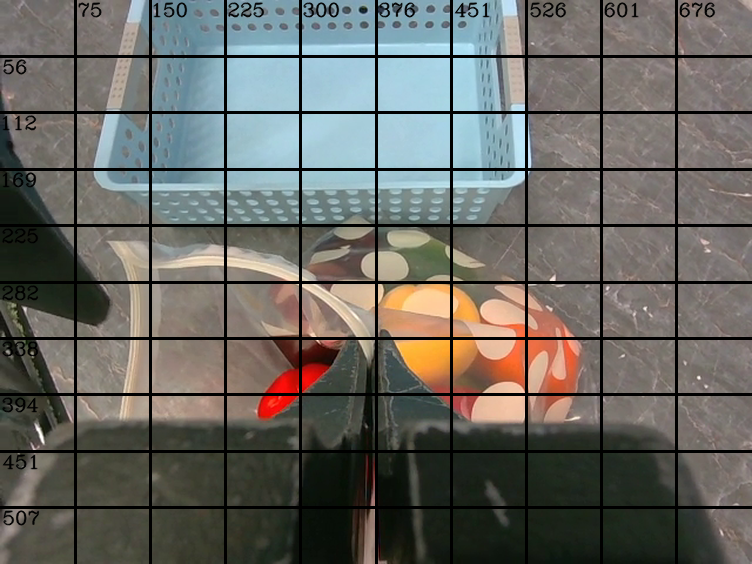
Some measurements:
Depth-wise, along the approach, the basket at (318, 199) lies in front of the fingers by 0.175 m.
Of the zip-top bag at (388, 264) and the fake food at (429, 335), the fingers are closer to the fake food.
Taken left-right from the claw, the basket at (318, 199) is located 0.039 m to the left.
